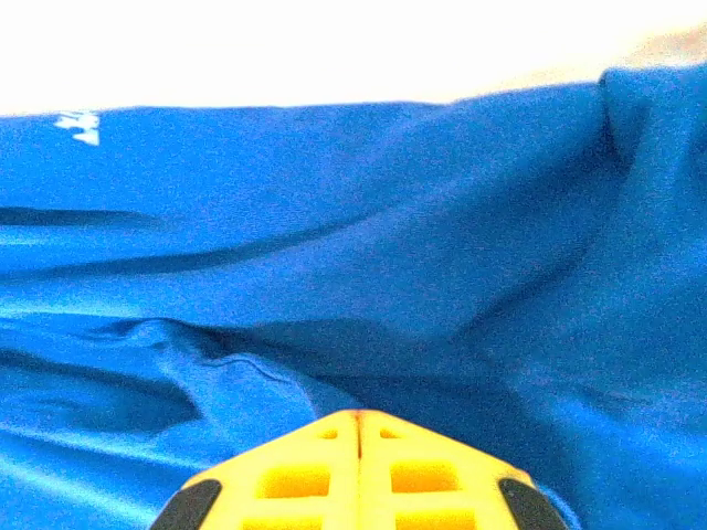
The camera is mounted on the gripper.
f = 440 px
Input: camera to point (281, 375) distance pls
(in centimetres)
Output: Depth: 13.7 cm.
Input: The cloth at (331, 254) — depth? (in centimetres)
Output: 13.6 cm or so.
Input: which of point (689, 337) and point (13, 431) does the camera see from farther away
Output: It would be point (13, 431).
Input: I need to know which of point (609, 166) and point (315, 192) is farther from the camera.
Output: Point (315, 192) is the farther one.
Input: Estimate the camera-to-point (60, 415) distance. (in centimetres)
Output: The depth is 17.3 cm.
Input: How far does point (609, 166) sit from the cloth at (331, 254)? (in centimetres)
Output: Roughly 8.1 cm.
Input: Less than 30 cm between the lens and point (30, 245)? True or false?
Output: True.
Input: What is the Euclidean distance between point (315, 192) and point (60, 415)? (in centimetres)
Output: Somewhere around 13.8 cm.
